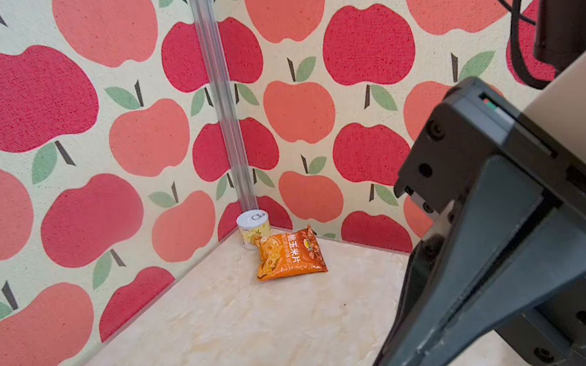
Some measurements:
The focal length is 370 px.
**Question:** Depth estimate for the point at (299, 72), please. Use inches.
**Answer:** 32.3 inches.

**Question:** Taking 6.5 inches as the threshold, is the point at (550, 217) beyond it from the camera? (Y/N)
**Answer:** N.

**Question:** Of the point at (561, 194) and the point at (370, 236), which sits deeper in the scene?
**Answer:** The point at (370, 236).

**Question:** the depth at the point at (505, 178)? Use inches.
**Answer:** 4.4 inches.

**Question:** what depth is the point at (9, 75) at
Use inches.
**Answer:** 24.3 inches.

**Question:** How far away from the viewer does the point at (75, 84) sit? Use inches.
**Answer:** 27.3 inches.

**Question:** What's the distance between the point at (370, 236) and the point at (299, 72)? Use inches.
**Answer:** 15.4 inches.

